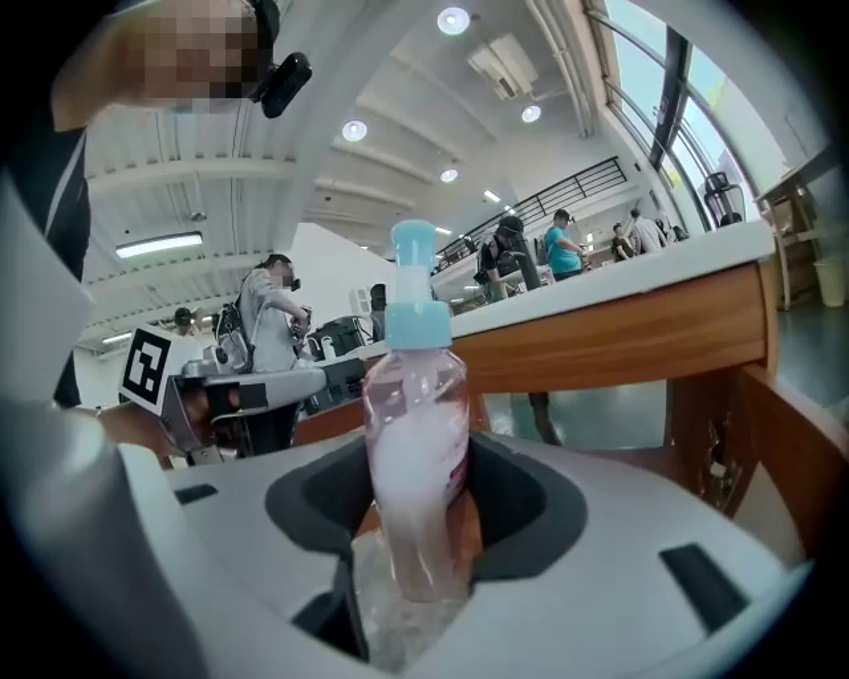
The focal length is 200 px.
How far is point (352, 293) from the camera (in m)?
3.92
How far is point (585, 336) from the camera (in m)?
0.14
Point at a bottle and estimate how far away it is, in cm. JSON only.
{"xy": [414, 393], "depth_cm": 7.2}
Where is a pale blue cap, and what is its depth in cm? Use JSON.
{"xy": [417, 321], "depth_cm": 7.5}
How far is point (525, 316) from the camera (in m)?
0.18
